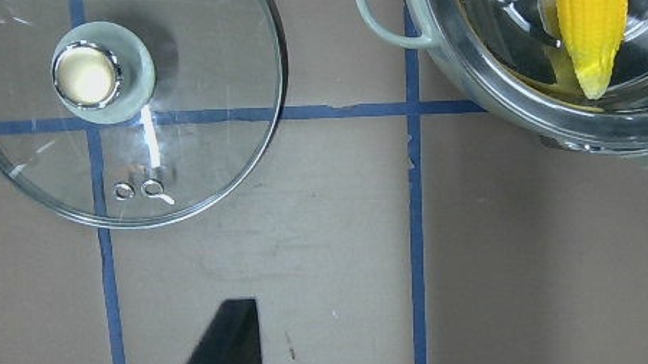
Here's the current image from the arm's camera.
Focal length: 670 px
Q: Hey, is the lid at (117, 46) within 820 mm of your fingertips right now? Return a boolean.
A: True
